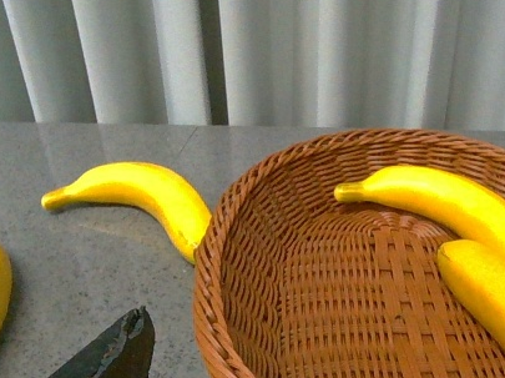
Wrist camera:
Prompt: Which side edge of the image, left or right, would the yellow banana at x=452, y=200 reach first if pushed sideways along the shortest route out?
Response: Right

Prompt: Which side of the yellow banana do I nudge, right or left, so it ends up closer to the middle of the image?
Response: Right

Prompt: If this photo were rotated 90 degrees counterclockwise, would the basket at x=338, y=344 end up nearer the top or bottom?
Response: Top

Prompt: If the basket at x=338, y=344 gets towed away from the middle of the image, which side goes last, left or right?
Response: Left

